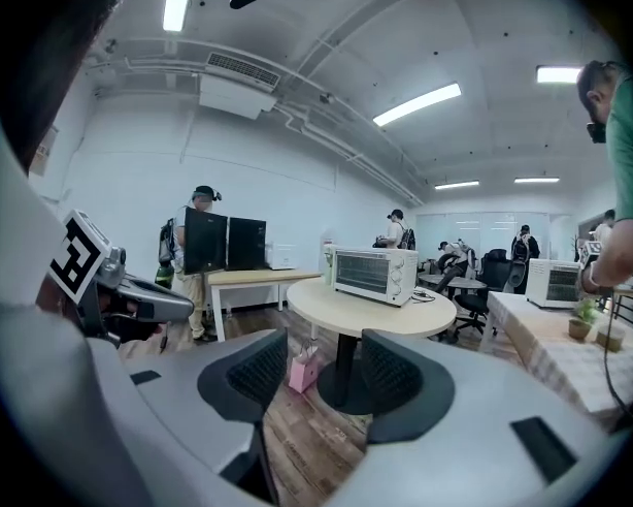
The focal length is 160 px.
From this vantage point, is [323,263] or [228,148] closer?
[228,148]

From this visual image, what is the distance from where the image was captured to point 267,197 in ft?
8.140

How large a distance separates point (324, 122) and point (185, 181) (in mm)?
2852

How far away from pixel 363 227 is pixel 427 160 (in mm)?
3437

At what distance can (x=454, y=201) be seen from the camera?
4388 mm

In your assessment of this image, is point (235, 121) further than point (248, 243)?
Yes

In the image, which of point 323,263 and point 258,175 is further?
point 323,263

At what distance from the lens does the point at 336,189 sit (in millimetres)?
3363

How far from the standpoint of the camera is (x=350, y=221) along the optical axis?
365.2 centimetres

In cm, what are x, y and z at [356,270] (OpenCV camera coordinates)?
(22.9, 9.6, 88.6)

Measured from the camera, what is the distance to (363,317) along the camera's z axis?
0.633 m

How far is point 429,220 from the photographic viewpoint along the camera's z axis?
17.009ft

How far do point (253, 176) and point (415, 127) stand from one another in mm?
3974

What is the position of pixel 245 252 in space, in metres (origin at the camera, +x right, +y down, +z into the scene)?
(-0.725, -0.009, 1.545)

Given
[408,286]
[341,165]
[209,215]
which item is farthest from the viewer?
[341,165]

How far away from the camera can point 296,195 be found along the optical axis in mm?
2789

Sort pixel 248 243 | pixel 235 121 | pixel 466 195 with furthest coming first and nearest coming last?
pixel 466 195, pixel 235 121, pixel 248 243

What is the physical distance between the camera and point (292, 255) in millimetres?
1743

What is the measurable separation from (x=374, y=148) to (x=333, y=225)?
266.2cm

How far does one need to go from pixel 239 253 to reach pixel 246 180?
1424 mm

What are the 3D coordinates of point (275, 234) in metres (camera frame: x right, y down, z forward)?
(-0.692, -0.313, 2.617)

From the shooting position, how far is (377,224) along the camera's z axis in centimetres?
436.4

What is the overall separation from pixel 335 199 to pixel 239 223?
2.392m
